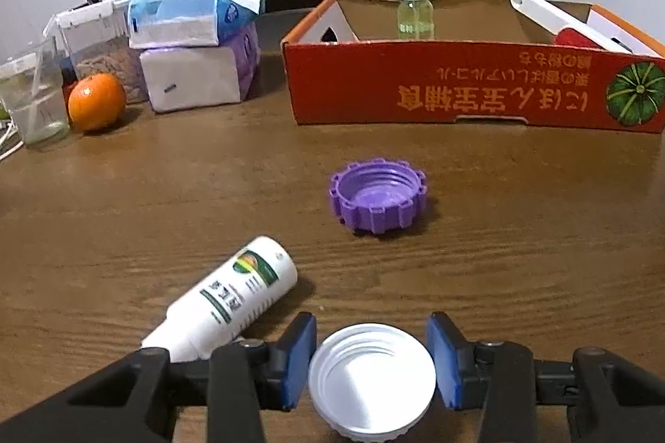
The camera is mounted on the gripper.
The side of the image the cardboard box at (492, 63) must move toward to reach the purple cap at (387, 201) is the left.
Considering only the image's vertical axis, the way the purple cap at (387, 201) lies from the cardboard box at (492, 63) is down.
